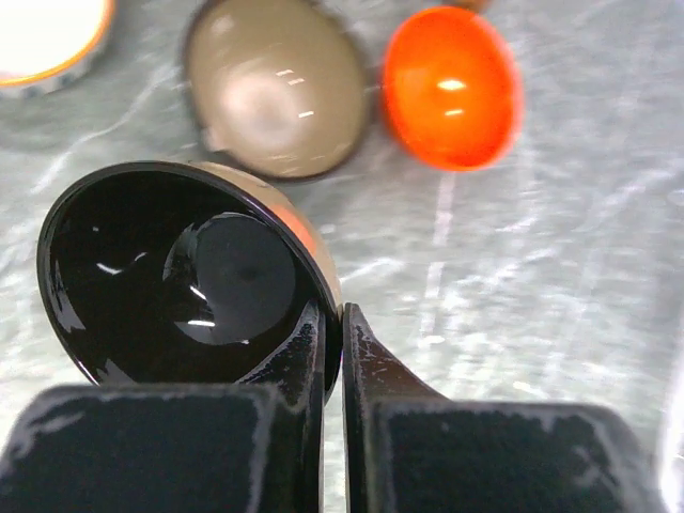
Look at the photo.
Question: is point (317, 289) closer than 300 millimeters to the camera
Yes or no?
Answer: yes

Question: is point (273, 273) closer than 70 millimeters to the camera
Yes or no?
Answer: no

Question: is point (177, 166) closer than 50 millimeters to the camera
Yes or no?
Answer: no

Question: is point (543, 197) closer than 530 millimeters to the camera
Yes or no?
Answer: yes

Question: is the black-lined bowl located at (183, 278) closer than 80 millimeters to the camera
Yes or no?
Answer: no

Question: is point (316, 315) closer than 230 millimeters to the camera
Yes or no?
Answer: yes

